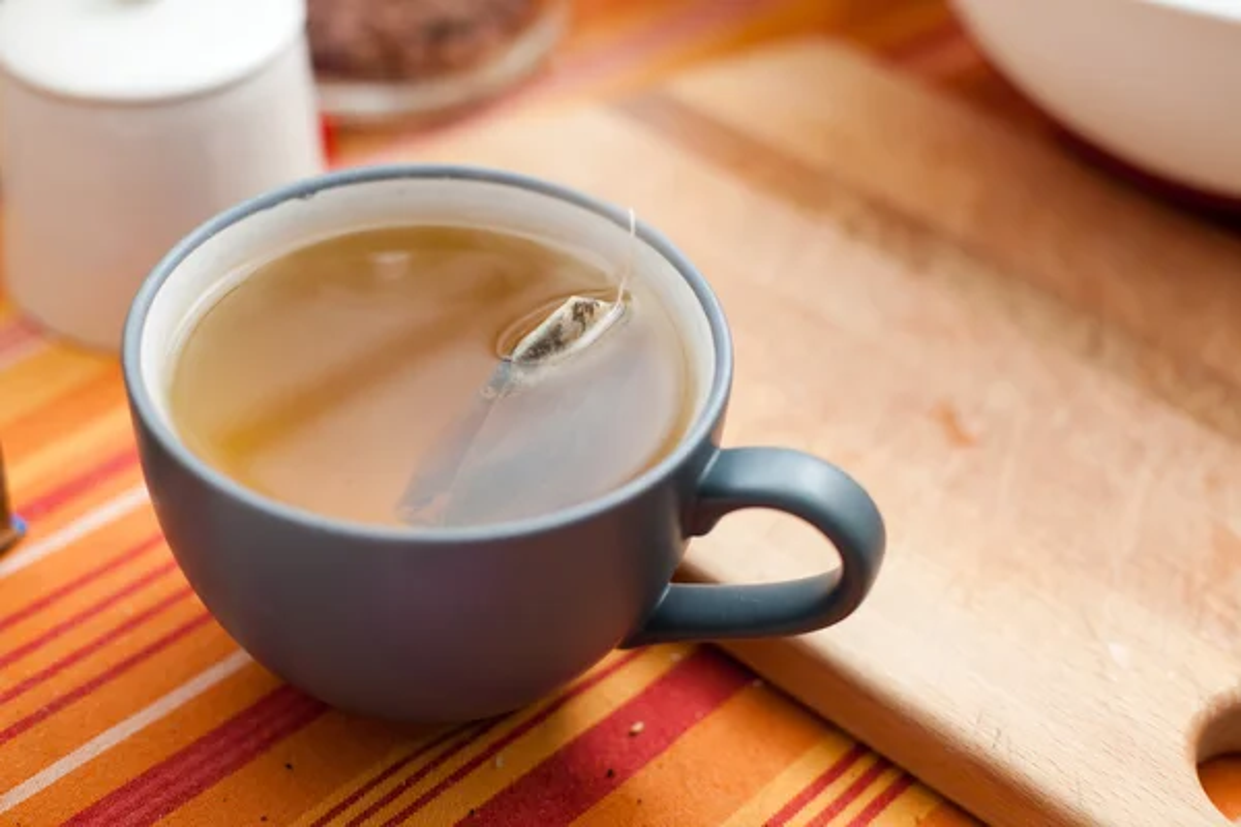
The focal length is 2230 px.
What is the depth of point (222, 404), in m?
0.399
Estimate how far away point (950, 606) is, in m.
0.445
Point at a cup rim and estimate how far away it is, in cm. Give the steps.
Location: (420, 532)
Edge pixels: (123, 346), (731, 371)
Size in pixels = sqrt((731 - 123)^2 + (371 - 346)^2) = 609 px
Actual size: about 10.3 cm
Distance from the camera = focal length * actual size / size in pixels = 2230 * 10.3 / 609 = 37.7 cm
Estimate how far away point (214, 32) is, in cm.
48.8
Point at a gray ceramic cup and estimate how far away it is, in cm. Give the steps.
Location: (478, 575)
Edge pixels: (131, 408), (869, 588)
Size in pixels = sqrt((869 - 131)^2 + (588 - 408)^2) = 760 px
Actual size: about 12.9 cm
Distance from the camera = focal length * actual size / size in pixels = 2230 * 12.9 / 760 = 37.9 cm
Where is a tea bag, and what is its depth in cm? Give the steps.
Location: (505, 389)
Edge pixels: (402, 517), (633, 216)
Size in pixels = sqrt((633 - 402)^2 + (517 - 216)^2) = 379 px
Actual size: about 7.1 cm
Distance from the camera = focal length * actual size / size in pixels = 2230 * 7.1 / 379 = 41.8 cm
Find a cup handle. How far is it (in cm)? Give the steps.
Location: (782, 598)
Edge pixels: (625, 646), (855, 482)
Size in pixels = sqrt((855 - 625)^2 + (646 - 482)^2) = 282 px
Actual size: about 4.8 cm
Distance from the camera = focal length * actual size / size in pixels = 2230 * 4.8 / 282 = 38.0 cm
